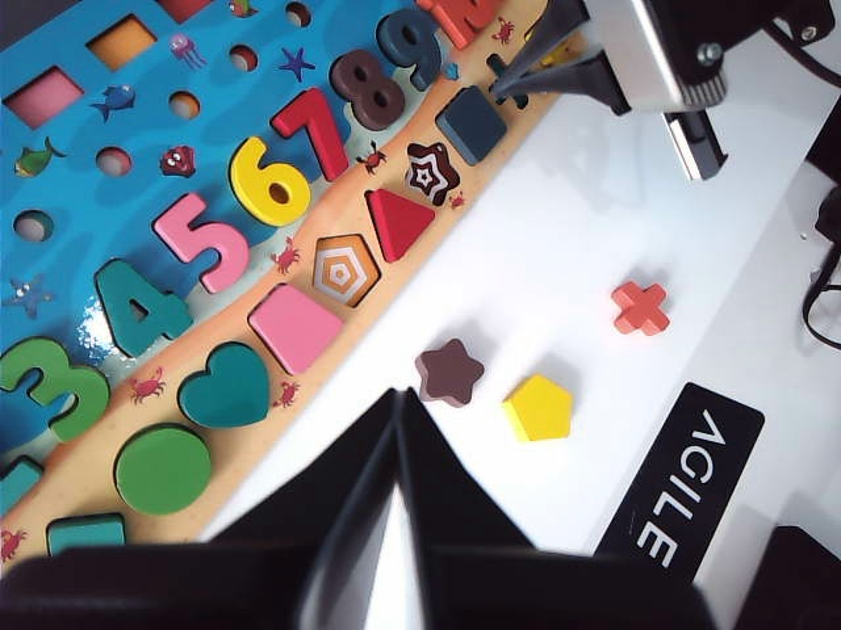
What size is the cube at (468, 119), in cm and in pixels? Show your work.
True span ≈ 3.4 cm
Endpoints: (452, 99), (491, 149)
Apparent span = √((491 − 452)² + (149 − 99)²) = 63 px
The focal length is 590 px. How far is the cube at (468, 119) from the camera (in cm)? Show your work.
Distance = focal length × true span ÷ apparent span = 590 × 3.4 ÷ 63 = 31.8 cm
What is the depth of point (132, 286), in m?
0.23
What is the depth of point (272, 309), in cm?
26.2
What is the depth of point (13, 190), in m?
0.22
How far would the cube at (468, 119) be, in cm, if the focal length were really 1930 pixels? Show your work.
Distance = focal length × true span ÷ apparent span = 1930 × 3.4 ÷ 63 = 104.2 cm
